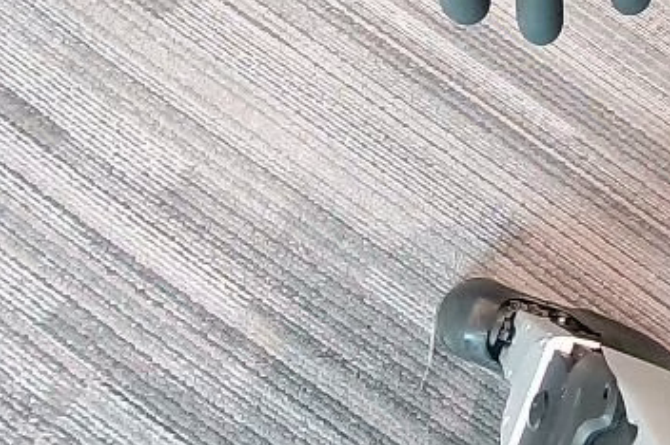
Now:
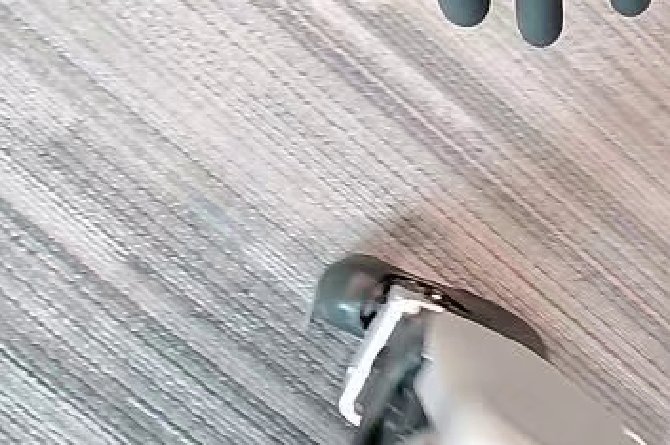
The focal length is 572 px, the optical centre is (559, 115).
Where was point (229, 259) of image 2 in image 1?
[348, 294]
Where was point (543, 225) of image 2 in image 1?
[660, 232]
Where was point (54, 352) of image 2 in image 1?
[188, 405]
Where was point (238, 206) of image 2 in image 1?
[351, 238]
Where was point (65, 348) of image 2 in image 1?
[198, 400]
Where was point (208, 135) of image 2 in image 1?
[313, 170]
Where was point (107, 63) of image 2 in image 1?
[211, 108]
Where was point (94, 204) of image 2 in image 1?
[213, 249]
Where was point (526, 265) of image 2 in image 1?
[650, 276]
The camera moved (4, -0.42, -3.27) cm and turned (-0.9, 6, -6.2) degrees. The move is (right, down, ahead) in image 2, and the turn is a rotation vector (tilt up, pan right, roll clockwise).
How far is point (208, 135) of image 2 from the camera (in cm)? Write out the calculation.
In image 1: (313, 170)
Lens distortion: small
With the camera's turn undone = (313, 170) rotated by (0.9, -6, 6.2) degrees = (234, 132)
Parallax in x = 234 - 208 = 26 px
Pixels from centre = 234 - 559 = -325 px
Depth = (focal length · move right - pixels from centre · move ahead) / parallax = (572 · 4 - (-325) · (-3.27)) / 26 = (2288 - 1062.75) / 26 = 1225.25 / 26 = 47.1 cm
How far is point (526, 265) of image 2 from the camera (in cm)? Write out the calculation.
In image 1: (650, 276)
Lens distortion: small
With the camera's turn undone = (650, 276) rotated by (0.9, -6, 6.2) degrees = (572, 270)
Parallax in x = 572 - 526 = 46 px
Pixels from centre = 572 - 559 = 13 px
Depth = (focal length · move right - pixels from centre · move ahead) / parallax = (572 · 4 - 13 · (-3.27)) / 46 = (2288 - (-42.51)) / 46 = 2330.51 / 46 = 50.7 cm
